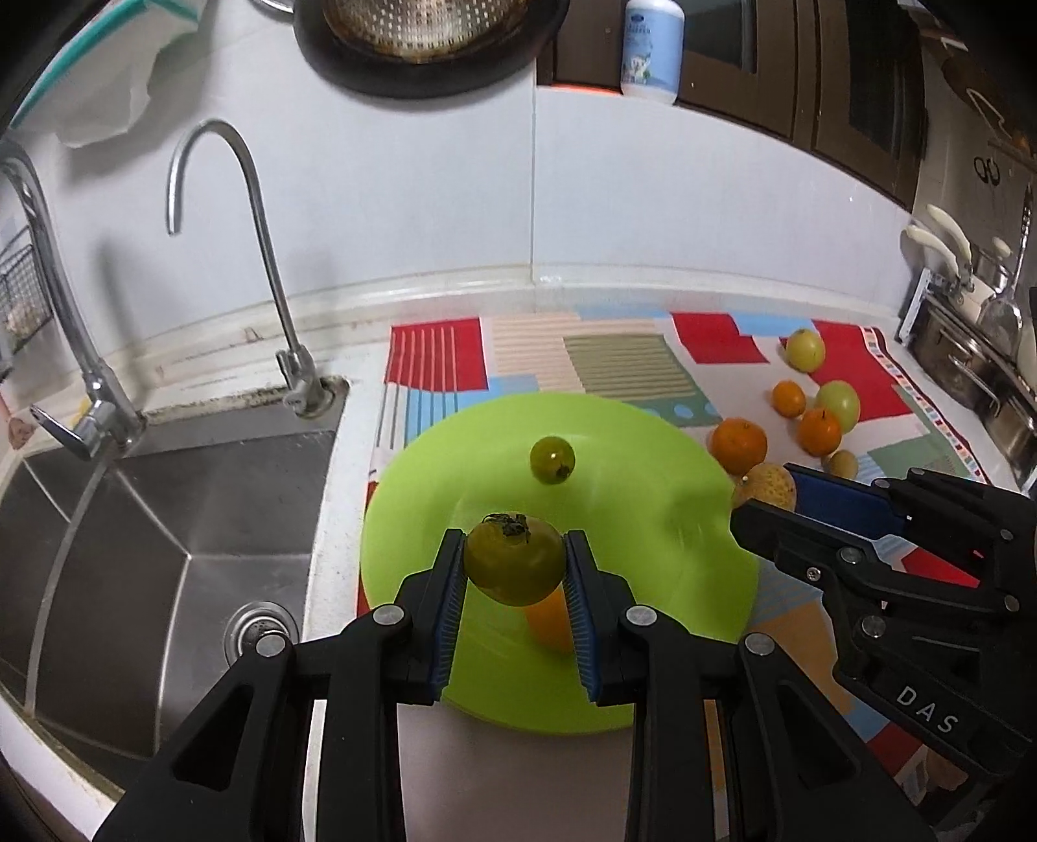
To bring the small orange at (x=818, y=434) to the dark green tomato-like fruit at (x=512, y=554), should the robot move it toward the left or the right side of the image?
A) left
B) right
A
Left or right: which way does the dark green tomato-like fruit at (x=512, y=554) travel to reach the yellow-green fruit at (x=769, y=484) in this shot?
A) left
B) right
B
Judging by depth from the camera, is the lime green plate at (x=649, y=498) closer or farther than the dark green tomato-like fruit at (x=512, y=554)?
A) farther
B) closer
A
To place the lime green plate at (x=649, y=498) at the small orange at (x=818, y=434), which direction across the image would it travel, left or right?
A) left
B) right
B
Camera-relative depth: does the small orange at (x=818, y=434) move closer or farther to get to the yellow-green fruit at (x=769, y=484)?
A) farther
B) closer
B
